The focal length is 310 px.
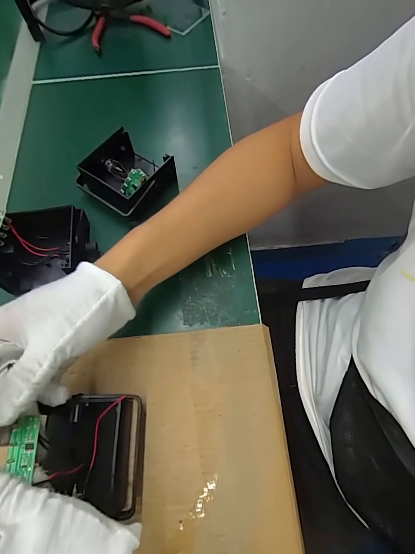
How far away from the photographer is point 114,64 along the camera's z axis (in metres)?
0.503

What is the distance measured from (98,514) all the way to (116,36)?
661 millimetres

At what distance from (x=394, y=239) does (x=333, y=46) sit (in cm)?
81.3

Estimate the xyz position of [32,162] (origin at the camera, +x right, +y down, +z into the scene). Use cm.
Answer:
(-25.2, -16.4, 45.4)

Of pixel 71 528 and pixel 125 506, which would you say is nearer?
pixel 71 528

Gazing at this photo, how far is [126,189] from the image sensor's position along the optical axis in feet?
1.210

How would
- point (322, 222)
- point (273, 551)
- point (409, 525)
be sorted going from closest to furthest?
point (273, 551)
point (409, 525)
point (322, 222)

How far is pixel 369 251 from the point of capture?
1.228m

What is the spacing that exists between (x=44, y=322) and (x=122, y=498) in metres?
0.173

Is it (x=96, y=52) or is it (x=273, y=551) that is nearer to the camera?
(x=273, y=551)

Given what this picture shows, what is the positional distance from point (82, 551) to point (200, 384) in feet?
0.499

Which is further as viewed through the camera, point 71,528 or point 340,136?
point 340,136

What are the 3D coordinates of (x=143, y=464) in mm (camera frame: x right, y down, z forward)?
(-56, 165, 271)

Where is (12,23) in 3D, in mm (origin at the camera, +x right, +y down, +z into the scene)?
(-479, -620, 780)

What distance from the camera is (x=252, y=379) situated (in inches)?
11.93

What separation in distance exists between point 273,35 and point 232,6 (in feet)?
0.244

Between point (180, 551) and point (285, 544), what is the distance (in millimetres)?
85

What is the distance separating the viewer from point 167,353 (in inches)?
12.20

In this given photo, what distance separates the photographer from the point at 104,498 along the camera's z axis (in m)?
0.273

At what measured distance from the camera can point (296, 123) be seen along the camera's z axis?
340mm

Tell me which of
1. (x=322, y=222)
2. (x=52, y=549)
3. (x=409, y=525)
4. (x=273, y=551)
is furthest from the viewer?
(x=322, y=222)

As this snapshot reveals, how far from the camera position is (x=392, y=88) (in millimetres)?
228

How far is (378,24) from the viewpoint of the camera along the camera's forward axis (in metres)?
0.515
